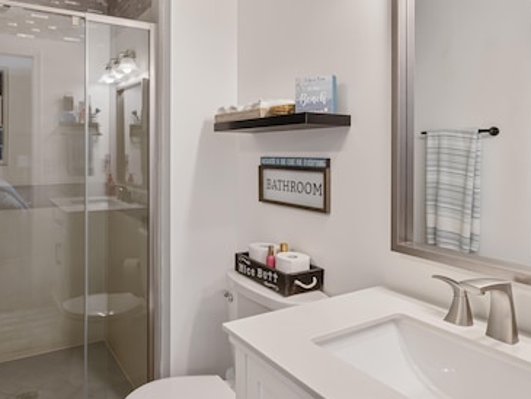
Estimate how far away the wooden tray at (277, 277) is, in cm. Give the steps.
Edges: (234, 268), (323, 285)
Actual span ~ 33.1 cm
Apparent span = sqrt((323 - 234)**2 + (285 - 268)**2) = 91 px
Focal length ~ 410 px
Depth = focal length * actual span / apparent span = 410 * 33.1 / 91 = 149.1 cm
